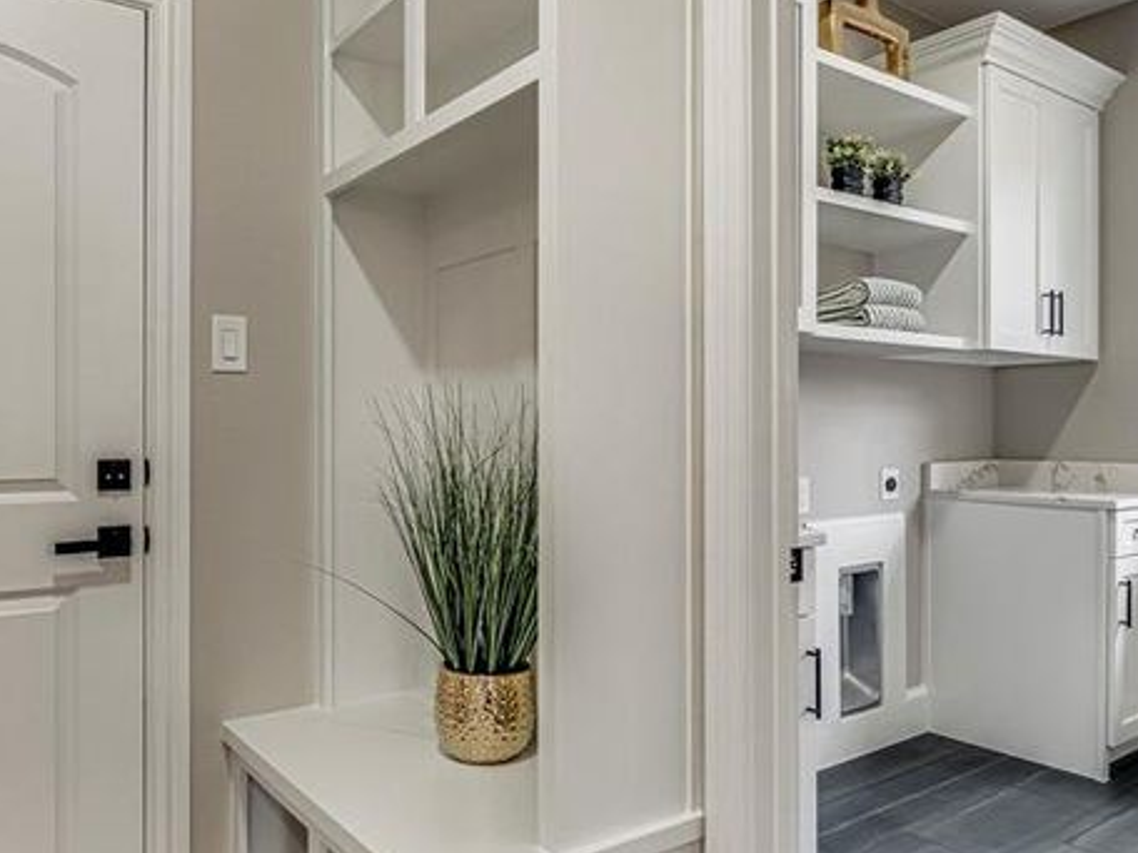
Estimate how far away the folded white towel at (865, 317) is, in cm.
272.3
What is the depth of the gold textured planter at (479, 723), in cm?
170.3
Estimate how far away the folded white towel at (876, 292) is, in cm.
273.2
